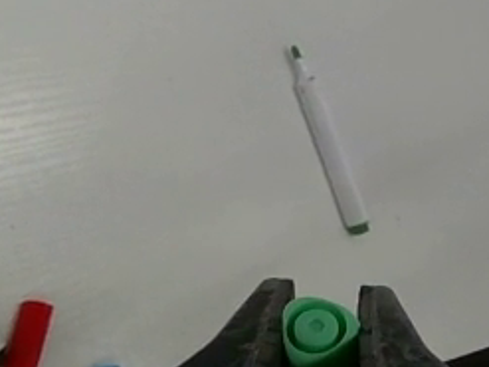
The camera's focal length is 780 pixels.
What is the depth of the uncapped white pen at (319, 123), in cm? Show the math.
Actual span ≈ 11.2 cm
Endpoints: (291, 46), (360, 234)
Span in pixels = √((360 - 291)² + (234 - 46)²) = 200 px
Distance from the camera = focal length · actual span / span in pixels = 780 · 11.2 / 200 = 43.7 cm
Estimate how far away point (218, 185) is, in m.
0.379
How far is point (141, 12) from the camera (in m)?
0.356
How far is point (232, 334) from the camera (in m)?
0.111
